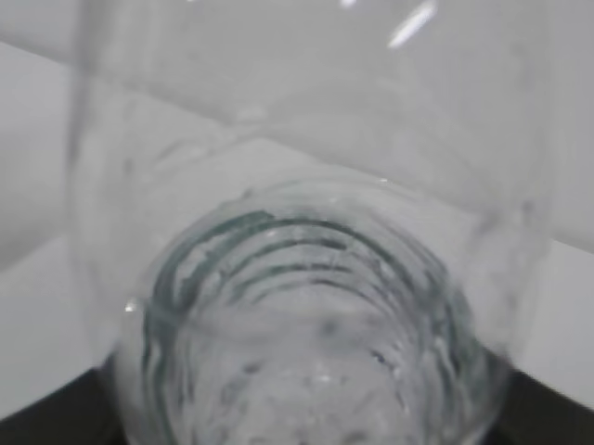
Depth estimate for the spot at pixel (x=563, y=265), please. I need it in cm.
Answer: 40.8
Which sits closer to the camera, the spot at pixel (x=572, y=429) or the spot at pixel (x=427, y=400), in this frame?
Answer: spot at pixel (x=572, y=429)
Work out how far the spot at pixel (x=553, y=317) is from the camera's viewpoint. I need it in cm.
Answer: 35.5
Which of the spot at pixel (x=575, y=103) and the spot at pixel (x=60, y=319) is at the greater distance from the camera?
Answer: spot at pixel (x=575, y=103)
